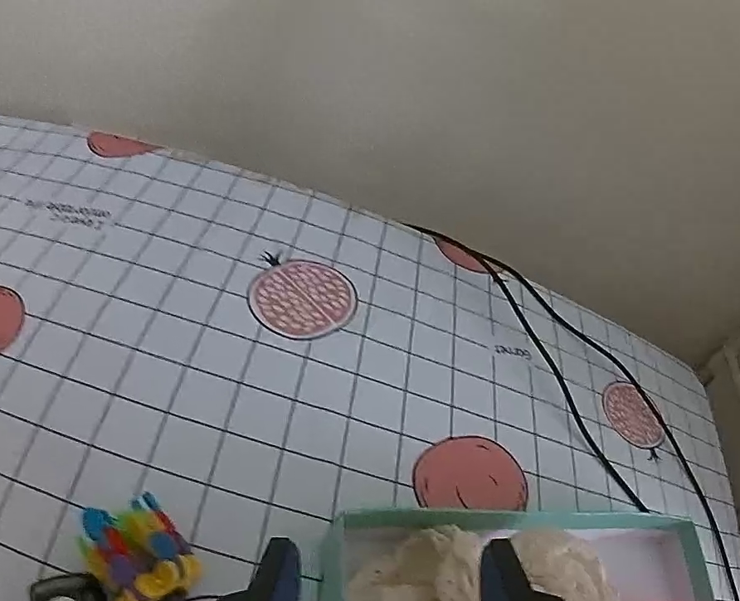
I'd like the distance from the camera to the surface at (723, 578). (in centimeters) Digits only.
26.5
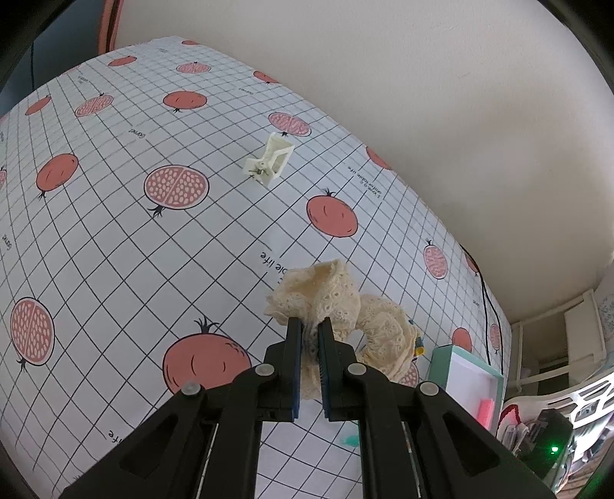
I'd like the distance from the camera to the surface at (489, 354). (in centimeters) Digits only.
34.0
